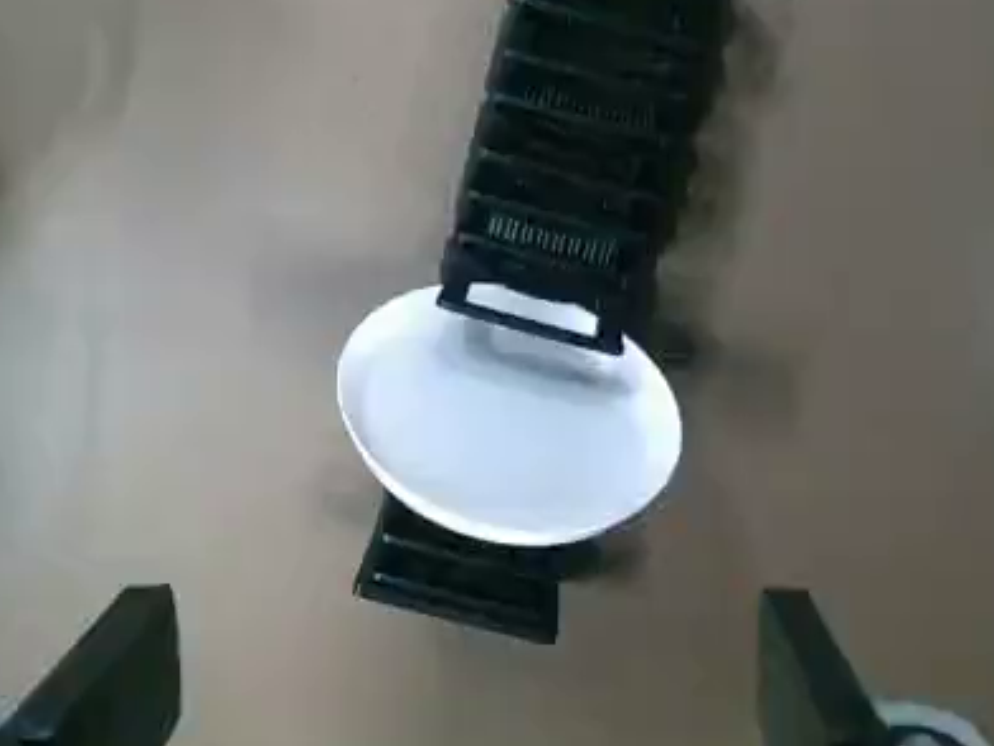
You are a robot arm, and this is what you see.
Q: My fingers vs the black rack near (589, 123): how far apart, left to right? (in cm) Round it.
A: right by 4 cm
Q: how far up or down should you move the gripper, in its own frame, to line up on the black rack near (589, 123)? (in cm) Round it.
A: up by 8 cm
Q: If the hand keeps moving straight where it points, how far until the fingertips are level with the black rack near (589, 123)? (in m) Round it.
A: 0.41 m
